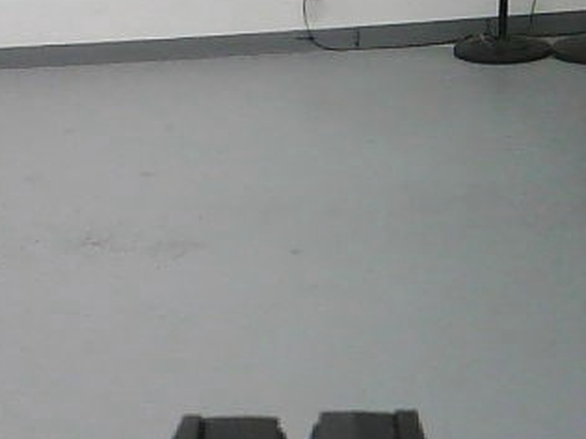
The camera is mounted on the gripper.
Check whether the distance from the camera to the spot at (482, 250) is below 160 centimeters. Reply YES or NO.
NO
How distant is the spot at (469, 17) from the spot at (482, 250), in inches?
86.3 inches
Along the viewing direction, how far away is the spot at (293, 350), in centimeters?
182.0 centimeters
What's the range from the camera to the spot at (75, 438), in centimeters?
160.0 centimeters
